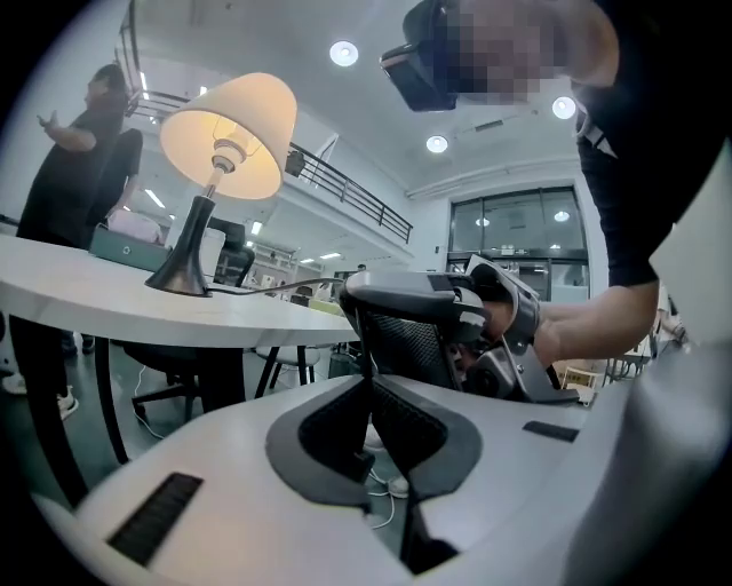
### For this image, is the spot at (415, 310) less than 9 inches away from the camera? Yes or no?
Yes

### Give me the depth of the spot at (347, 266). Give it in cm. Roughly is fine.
568 centimeters.

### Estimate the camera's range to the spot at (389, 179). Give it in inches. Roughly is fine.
Estimated at 175 inches.

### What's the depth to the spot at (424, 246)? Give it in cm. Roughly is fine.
It's roughly 471 centimeters from the lens.

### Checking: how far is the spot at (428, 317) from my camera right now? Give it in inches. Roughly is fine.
5 inches or so.

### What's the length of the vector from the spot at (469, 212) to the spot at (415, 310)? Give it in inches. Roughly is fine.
Close to 211 inches.

